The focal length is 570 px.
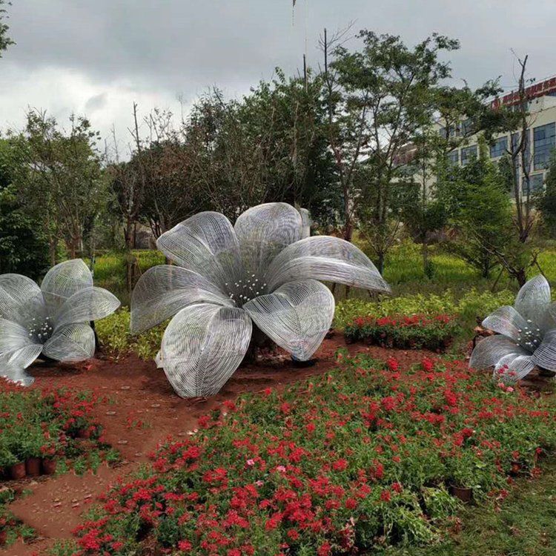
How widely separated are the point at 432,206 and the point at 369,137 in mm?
3479

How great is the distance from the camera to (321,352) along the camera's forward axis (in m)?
6.32

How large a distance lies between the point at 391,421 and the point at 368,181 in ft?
30.5

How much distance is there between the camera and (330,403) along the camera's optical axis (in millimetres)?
4387

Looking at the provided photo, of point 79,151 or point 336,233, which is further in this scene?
point 336,233

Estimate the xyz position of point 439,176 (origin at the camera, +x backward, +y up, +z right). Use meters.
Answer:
(-15.46, 2.75, 4.38)

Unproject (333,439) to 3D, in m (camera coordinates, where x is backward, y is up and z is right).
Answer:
(-3.65, -1.04, 0.35)

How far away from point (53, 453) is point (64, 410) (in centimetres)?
63

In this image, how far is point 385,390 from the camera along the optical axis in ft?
15.3

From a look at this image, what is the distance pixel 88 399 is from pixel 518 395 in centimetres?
358

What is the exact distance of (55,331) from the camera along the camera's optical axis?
21.4 feet

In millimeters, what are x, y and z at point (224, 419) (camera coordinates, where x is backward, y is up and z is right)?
(-4168, -1034, -388)

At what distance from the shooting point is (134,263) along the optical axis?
13523mm

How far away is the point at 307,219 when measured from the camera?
7555mm

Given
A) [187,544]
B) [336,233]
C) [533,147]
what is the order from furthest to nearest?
[533,147], [336,233], [187,544]

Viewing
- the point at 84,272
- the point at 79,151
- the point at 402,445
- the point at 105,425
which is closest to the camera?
the point at 402,445

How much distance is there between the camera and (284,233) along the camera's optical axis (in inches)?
237

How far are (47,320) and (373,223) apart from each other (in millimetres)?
7483

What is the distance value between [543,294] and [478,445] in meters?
2.48

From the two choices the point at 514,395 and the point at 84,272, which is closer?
the point at 514,395

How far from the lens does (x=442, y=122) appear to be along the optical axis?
21.5 m

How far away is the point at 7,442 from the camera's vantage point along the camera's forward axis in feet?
12.7

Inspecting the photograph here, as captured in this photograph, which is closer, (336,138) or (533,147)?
(336,138)
